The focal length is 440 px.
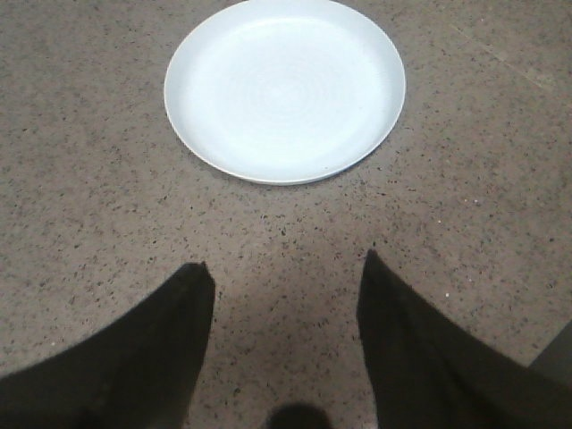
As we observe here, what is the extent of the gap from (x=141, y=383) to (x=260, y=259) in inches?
8.44

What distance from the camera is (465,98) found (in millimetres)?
341

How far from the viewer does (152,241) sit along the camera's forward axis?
0.301m

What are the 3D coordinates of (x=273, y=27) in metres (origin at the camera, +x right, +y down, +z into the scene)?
(-0.012, -0.144, 0.378)

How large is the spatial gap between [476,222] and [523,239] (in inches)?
1.17

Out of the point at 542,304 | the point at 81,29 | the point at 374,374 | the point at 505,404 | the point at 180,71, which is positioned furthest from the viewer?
the point at 81,29

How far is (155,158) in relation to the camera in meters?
0.332

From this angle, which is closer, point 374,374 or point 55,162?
point 374,374

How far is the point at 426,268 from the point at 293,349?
9.9 centimetres

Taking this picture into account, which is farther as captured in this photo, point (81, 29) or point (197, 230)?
point (81, 29)

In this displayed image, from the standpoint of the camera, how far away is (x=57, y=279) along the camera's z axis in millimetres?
293

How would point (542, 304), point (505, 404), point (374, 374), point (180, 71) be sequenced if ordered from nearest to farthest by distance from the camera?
point (505, 404) → point (374, 374) → point (542, 304) → point (180, 71)

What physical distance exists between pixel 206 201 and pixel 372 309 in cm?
21.7

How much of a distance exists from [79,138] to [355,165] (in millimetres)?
215

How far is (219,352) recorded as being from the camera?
10.46 inches

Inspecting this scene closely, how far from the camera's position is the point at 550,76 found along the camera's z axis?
346 mm

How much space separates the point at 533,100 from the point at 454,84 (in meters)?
0.059

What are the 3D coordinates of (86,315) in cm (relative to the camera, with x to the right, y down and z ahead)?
(-12.7, 7.7, 28.1)

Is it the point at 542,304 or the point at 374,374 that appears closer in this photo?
the point at 374,374

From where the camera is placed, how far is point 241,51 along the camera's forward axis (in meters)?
0.369

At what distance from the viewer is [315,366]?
10.20 inches

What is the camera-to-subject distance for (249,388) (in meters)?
0.256

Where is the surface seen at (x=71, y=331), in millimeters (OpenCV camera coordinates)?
(-134, 85, 277)
